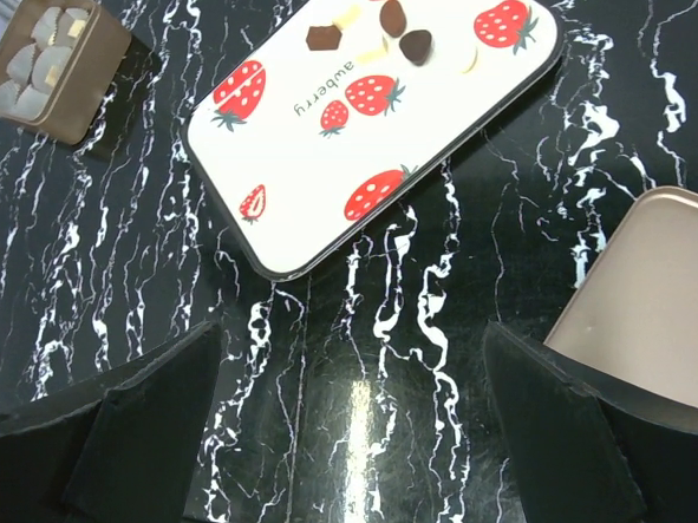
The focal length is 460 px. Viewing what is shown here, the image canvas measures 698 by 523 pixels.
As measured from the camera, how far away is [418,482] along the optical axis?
1.167 ft

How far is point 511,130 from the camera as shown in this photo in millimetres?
403

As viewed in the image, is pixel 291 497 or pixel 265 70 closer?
pixel 291 497

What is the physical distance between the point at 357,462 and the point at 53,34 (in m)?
0.73

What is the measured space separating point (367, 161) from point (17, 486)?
41.2cm

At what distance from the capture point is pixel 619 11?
39.4cm

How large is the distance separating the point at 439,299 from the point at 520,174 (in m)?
0.13

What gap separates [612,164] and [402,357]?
229mm

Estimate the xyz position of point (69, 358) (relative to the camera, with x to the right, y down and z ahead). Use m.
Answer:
(-0.329, 0.114, 0.540)

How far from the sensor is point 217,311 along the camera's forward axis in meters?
0.47

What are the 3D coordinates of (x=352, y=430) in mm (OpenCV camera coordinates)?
(3, 143, 387)

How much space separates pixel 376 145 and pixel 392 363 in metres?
0.21

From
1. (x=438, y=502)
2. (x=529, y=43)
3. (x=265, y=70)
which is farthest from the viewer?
(x=265, y=70)

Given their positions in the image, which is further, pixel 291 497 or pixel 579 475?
pixel 291 497

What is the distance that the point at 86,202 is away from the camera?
60.2cm

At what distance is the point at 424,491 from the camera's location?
1.155 ft

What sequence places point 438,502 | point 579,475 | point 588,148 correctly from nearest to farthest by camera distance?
point 579,475
point 438,502
point 588,148

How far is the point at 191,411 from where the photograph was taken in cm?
12.3

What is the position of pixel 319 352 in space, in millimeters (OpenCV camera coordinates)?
(-27, 83, 418)

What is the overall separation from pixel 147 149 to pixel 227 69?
5.57 inches

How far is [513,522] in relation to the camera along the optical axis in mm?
323

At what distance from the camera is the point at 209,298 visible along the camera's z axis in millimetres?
483
